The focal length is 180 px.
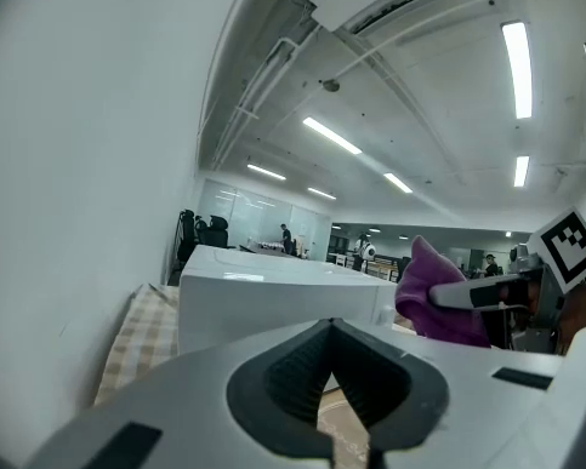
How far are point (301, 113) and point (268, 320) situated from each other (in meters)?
4.052

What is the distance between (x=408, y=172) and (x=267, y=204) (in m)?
4.132

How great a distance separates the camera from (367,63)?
165.3cm

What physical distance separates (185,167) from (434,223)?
19.034 ft

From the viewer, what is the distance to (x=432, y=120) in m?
2.176

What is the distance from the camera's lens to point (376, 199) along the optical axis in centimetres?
538.4

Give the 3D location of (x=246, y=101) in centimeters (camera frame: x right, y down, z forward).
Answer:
(-68.9, -180.4, 219.1)

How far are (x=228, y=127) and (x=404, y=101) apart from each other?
289.2 cm

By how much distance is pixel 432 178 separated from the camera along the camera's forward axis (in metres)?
3.905

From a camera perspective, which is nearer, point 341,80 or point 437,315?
point 437,315

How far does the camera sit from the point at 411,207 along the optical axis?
15.574ft

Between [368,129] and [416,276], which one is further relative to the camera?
[368,129]

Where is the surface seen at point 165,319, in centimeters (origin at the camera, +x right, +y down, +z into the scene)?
(-40.7, 26.2, 50.7)

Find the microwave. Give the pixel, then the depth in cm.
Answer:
(263,295), 25.4 cm

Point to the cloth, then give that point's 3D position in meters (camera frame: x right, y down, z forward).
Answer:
(422, 296), at (0.143, 0.072, 0.168)

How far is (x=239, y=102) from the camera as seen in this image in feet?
7.353

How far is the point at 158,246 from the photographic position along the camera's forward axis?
1551mm

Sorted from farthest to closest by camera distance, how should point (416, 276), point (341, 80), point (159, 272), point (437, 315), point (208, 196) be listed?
point (208, 196), point (341, 80), point (159, 272), point (416, 276), point (437, 315)

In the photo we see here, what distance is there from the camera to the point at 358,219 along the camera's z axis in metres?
5.471
